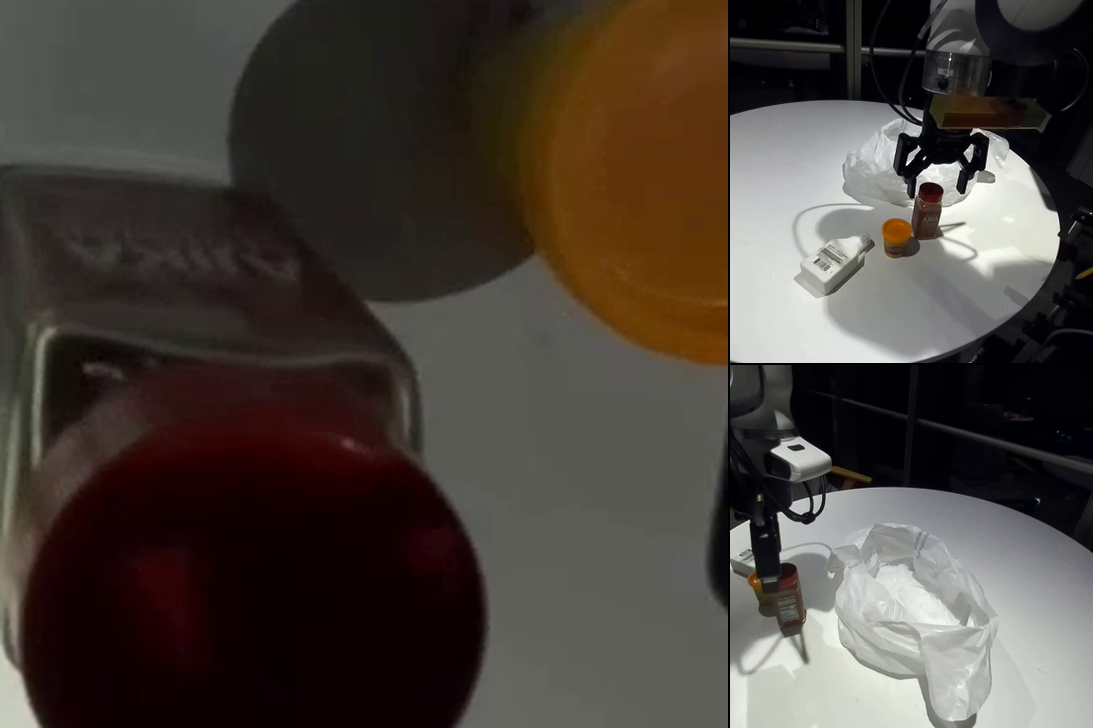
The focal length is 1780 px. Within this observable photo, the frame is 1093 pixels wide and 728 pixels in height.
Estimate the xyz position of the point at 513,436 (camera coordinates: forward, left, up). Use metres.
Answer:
(0.298, -0.022, -0.011)

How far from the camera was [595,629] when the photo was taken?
0.314m

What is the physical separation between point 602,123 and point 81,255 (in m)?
0.065

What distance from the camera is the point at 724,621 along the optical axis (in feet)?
1.046

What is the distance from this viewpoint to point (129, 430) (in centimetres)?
17.4

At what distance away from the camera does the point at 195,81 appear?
264mm

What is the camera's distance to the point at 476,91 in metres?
0.260

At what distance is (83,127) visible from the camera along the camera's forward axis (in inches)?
10.34

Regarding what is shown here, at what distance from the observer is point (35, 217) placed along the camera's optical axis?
23.7 cm

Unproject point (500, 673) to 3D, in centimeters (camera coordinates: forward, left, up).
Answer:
(31.3, -2.0, -5.0)

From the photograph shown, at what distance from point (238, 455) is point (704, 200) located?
85 millimetres

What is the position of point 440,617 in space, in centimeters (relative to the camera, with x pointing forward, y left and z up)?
(18.0, -0.6, -2.4)

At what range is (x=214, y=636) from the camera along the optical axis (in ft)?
0.581

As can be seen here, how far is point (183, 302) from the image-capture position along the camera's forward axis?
208 mm
